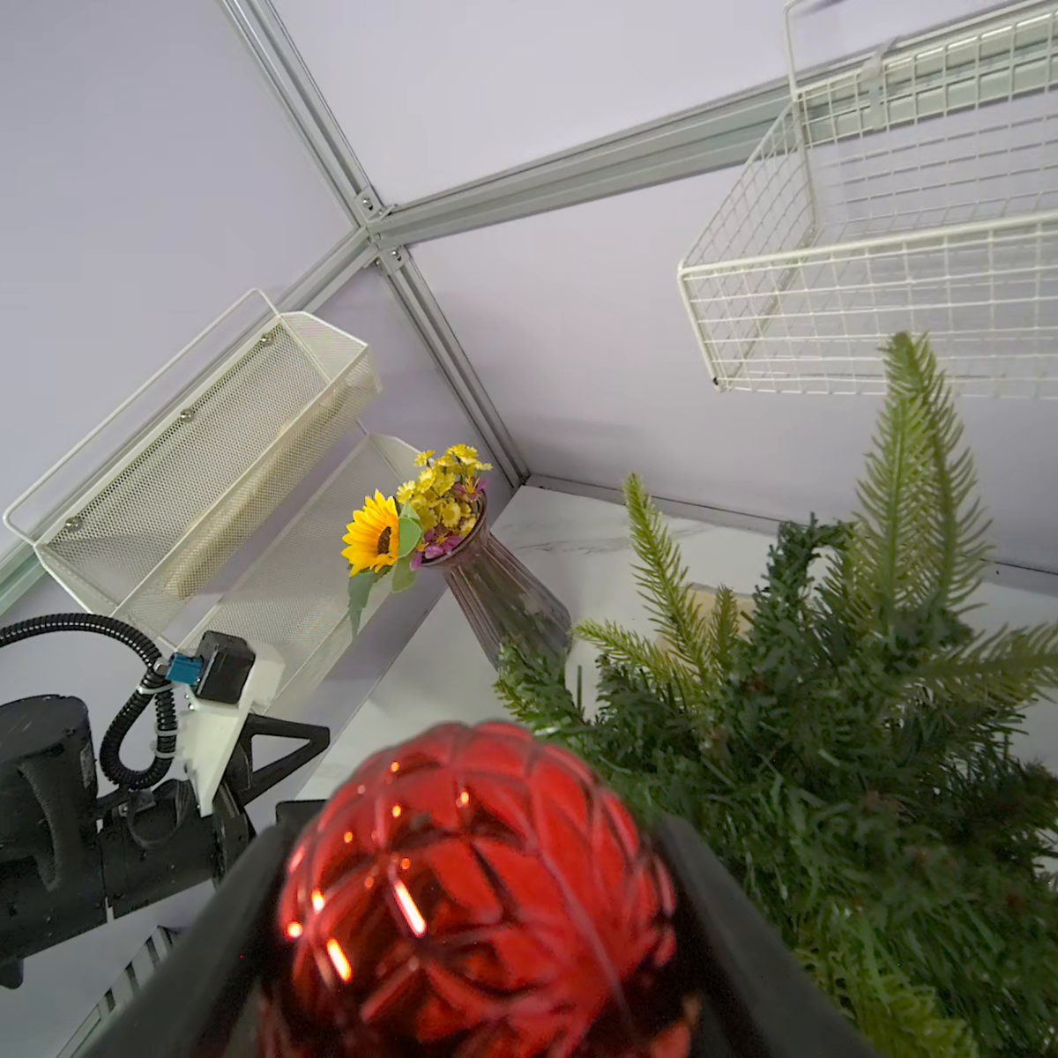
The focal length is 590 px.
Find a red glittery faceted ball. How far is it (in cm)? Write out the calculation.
Pixel: (476, 897)
Edge pixels: (282, 890), (674, 890)
Apparent span = 674 - 282 = 392 px
Physical span: about 4.8 cm
Depth = focal length * physical span / apparent span = 590 * 4.8 / 392 = 7.2 cm
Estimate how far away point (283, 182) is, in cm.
64.6
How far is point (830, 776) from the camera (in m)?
0.16
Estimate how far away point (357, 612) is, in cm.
58.8
